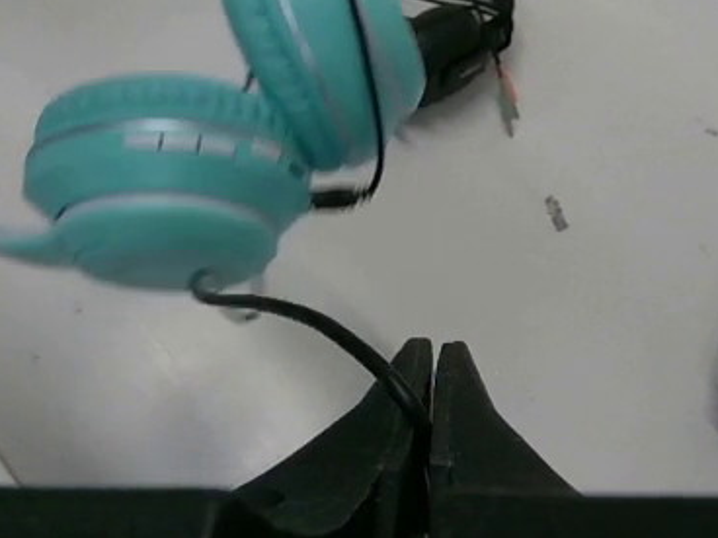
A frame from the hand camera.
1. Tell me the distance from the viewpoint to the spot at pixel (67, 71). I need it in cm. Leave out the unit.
62.4
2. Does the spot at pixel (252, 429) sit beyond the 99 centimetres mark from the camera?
No
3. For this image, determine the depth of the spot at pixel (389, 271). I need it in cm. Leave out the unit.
53.8
